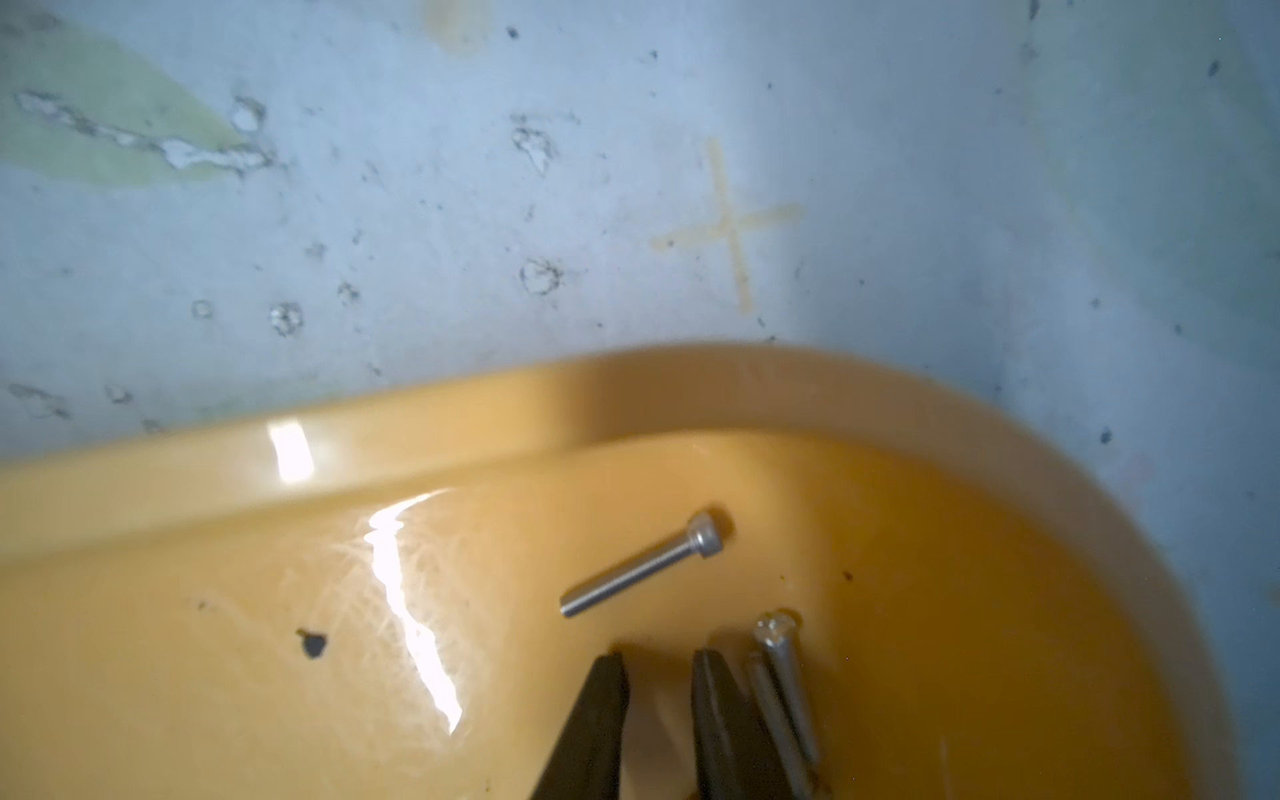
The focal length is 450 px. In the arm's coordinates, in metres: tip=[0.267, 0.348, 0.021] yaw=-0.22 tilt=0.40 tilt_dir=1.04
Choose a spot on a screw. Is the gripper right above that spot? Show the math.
Screw: at (700, 537)
Going straight down, the gripper lands at: (647, 661)
Offset right in the image ≈ 0.010 m
Offset up in the image ≈ 0.027 m
Image right, in the arm's axes = (cos(yaw), sin(yaw)) = (cos(-0.22), sin(-0.22)) = (0.976, -0.218)
Image up, in the arm's axes = (-sin(yaw), cos(yaw)) = (0.218, 0.976)
Move = offset right * image right + offset up * image up = 0.010 * (0.976, -0.218) + 0.027 * (0.218, 0.976) = (0.016, 0.024) m
New position = tip + move = (0.267, 0.348) + (0.016, 0.024) = (0.283, 0.372) m
Distance to move = sqrt(0.016^2 + 0.024^2) = 0.029 m
Lined up (within 0.02 m)? 0.029 >= 0.02, so no
